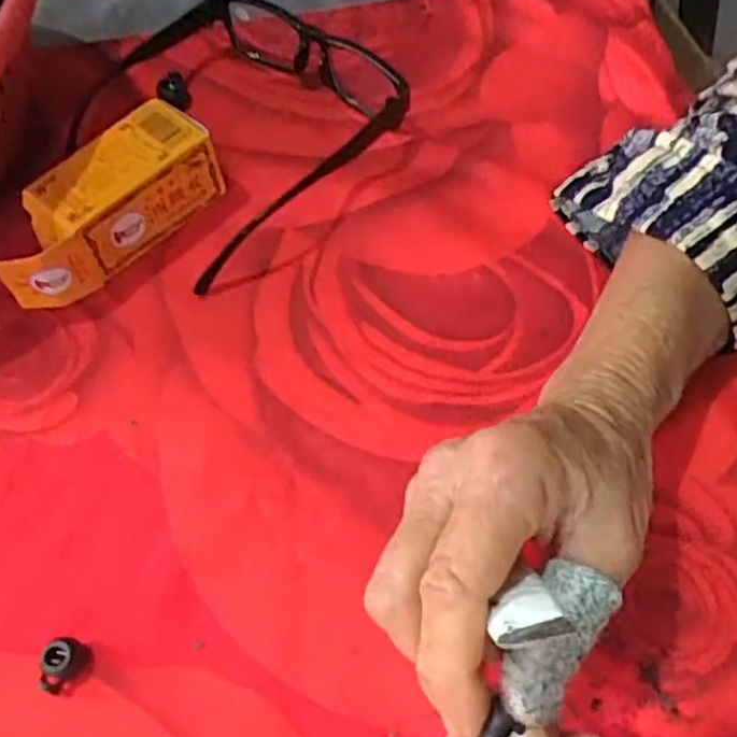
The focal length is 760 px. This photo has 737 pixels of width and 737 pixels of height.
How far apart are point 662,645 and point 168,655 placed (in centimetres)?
18.0

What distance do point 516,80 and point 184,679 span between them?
339 mm

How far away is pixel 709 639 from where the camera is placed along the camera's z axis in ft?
0.868

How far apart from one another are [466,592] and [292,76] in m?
0.326

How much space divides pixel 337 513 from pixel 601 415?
0.368 feet

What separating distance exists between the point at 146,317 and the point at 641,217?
0.722 ft

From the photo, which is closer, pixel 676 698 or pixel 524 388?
pixel 676 698

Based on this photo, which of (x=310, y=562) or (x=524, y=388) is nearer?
(x=310, y=562)

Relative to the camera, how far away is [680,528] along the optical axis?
28.7 cm

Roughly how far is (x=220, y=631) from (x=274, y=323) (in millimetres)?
138

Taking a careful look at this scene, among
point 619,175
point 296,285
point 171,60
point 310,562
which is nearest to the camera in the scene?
point 310,562

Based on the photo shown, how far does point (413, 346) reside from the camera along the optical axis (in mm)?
336

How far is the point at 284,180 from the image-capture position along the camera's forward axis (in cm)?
39.5

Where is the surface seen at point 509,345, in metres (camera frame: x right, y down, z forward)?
(0.062, -0.010, 0.335)

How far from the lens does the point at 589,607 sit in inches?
8.06

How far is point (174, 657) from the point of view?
27.4cm

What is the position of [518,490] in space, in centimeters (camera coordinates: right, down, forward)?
(4.1, 3.3, 20.5)

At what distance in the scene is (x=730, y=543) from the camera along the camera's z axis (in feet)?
0.921

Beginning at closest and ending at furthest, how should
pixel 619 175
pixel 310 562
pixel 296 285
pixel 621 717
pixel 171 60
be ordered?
1. pixel 621 717
2. pixel 310 562
3. pixel 619 175
4. pixel 296 285
5. pixel 171 60

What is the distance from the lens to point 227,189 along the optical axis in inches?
15.15

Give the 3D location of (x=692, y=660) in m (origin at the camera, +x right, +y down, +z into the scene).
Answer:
(0.115, 0.103, 0.262)

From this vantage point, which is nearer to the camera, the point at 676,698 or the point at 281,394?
the point at 676,698

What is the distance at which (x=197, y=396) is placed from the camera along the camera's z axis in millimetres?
330
